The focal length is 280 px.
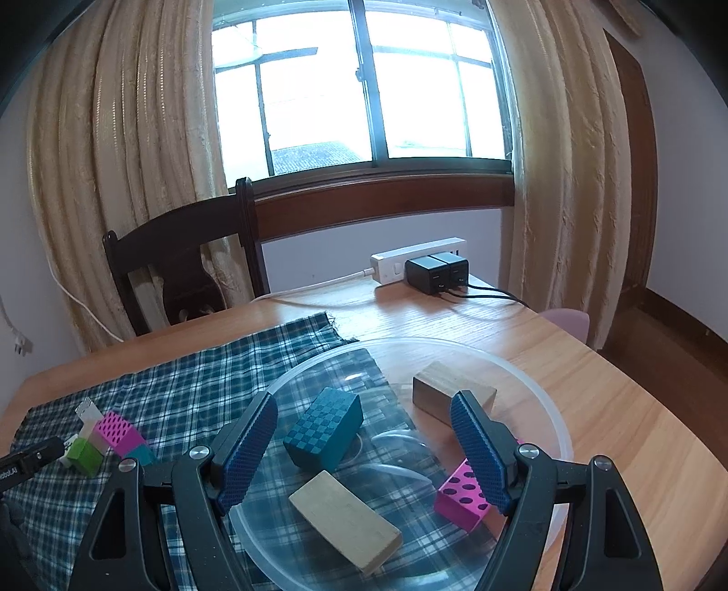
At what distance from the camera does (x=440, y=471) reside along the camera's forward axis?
6.58 inches

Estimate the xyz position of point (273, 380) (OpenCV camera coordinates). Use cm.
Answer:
(-9.4, 6.1, 27.1)

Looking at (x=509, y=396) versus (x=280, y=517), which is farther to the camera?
(x=509, y=396)

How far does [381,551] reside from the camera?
0.331ft

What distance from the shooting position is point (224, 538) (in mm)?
44

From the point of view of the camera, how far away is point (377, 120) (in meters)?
0.72

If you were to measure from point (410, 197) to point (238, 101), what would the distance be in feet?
2.08

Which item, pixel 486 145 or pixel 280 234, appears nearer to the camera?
pixel 280 234

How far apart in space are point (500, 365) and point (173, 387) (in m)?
0.35

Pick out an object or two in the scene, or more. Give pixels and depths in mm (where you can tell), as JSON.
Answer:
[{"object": "pale wooden block", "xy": [346, 521], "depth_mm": 118}, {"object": "brown wooden block", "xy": [448, 391]}, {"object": "pink dotted block", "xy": [460, 498], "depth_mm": 120}, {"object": "teal checkered block", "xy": [326, 434], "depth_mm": 169}, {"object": "clear plastic bowl", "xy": [553, 409]}]

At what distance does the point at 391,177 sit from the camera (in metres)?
0.74

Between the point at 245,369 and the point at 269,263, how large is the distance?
0.54 m

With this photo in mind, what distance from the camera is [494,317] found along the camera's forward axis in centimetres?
33.4

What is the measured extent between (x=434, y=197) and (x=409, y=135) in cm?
25.2

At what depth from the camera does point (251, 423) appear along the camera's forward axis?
0.09 metres

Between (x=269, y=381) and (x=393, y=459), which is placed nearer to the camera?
(x=393, y=459)

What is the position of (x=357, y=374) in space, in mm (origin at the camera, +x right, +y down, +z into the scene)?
(-8, 52, 270)

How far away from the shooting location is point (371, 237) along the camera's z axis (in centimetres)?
80.0
